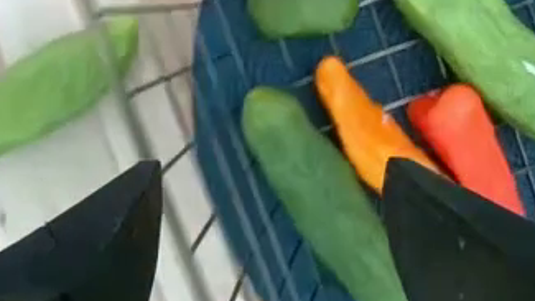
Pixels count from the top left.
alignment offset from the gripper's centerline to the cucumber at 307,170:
Right 2.8 centimetres, down 7.0 centimetres.
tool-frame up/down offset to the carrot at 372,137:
Down 6.0 centimetres.
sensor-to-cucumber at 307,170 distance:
25.6 centimetres.
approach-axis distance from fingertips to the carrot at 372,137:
14.6 centimetres.
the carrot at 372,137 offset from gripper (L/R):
Right 6.3 centimetres.
